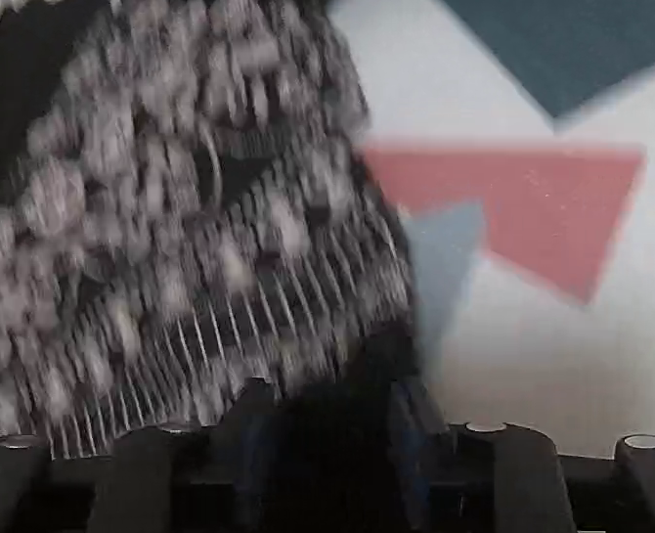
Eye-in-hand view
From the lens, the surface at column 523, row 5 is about 10 inches away.
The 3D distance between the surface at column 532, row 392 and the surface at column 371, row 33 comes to 7 inches.
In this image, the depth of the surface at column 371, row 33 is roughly 11 inches.
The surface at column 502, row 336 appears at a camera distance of 7 inches.
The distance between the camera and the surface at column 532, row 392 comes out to 7 inches.
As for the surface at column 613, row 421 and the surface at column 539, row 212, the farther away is the surface at column 539, row 212.
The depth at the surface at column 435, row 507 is 4 inches.
